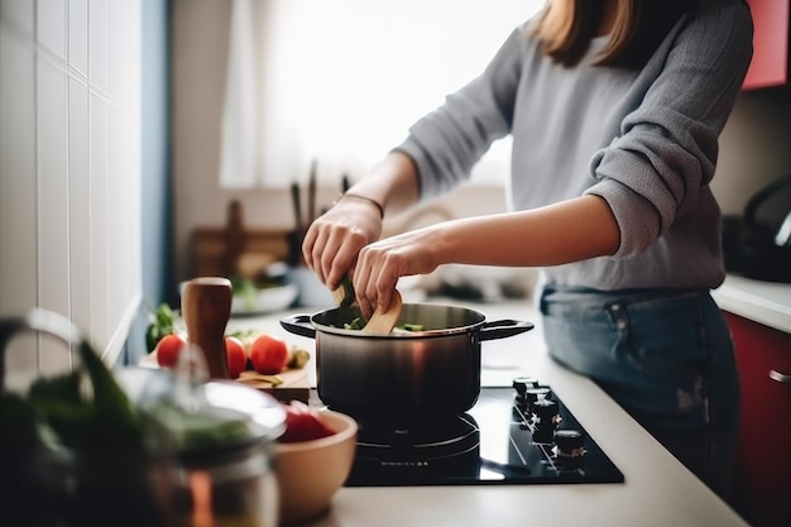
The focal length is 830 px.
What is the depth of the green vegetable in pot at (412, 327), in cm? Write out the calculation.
Opposite edges: (394, 327), (425, 328)
Actual span: about 4.0 cm
Span in the image = sqrt((425 - 394)^2 + (328 - 327)^2) = 31 px
Distance from the camera = focal length * actual span / span in the image = 830 * 4.0 / 31 = 107.1 cm
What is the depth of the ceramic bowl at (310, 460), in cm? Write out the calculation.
Opposite edges: (315, 411), (315, 517)
Actual span: about 8.9 cm
Span in the image = 517 - 411 = 106 px
Distance from the camera = focal length * actual span / span in the image = 830 * 8.9 / 106 = 69.7 cm
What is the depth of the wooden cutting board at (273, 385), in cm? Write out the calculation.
Opposite edges: (140, 366), (309, 383)
Actual span: about 23.1 cm
Span in the image = sqrt((309 - 140)^2 + (383 - 366)^2) = 170 px
Distance from the camera = focal length * actual span / span in the image = 830 * 23.1 / 170 = 112.8 cm
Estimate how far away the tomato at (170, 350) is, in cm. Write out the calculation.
Opposite edges: (171, 333), (171, 368)
Actual span: about 4.9 cm
Span in the image = 368 - 333 = 35 px
Distance from the camera = focal length * actual span / span in the image = 830 * 4.9 / 35 = 116.2 cm
